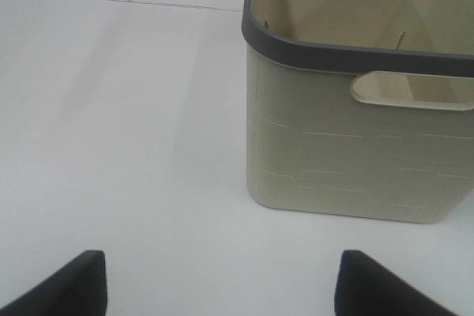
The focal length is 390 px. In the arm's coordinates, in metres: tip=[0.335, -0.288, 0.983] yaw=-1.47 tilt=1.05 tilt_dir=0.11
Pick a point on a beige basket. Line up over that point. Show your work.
Beige basket: at (340, 166)
Going straight down, the gripper lands: below the picture
Error right in the picture ≈ 0.103 m
Error up in the picture ≈ 0.168 m
Picture right, in the arm's axes = (cos(yaw), sin(yaw)) = (cos(-1.47), sin(-1.47)) = (0.101, -0.995)
Picture up, in the arm's axes = (-sin(yaw), cos(yaw)) = (0.995, 0.101)
Move = error right · picture right + error up · picture up = 0.103 · (0.101, -0.995) + 0.168 · (0.995, 0.101) = (0.178, -0.086) m
Target = tip + move = (0.335, -0.288) + (0.178, -0.086) = (0.513, -0.374) m
Length of the move = √(0.178² + (-0.086)²) = 0.198 m
Lined up to begin with (within 0.02 m)? 0.198 ≥ 0.02, so no
